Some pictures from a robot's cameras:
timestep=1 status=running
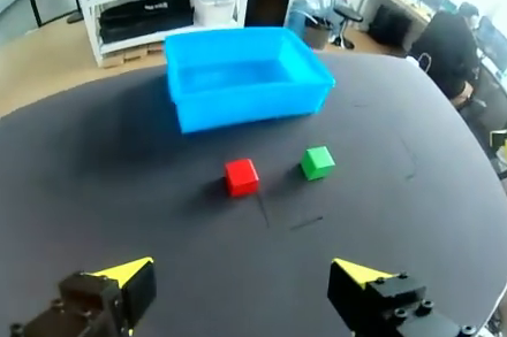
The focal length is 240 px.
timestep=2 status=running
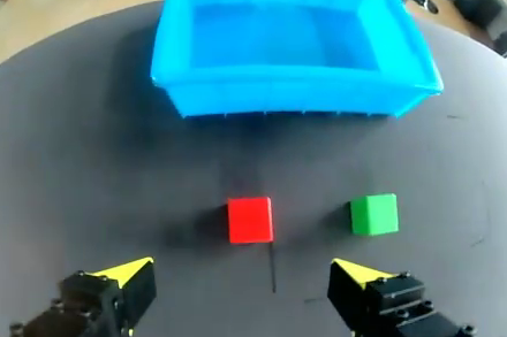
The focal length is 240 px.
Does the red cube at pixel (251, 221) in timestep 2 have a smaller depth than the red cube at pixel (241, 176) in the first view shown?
yep
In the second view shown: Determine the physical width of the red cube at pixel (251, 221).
31 millimetres
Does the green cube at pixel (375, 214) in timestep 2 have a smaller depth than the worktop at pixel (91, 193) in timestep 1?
yep
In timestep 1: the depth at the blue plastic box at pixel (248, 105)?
312 millimetres
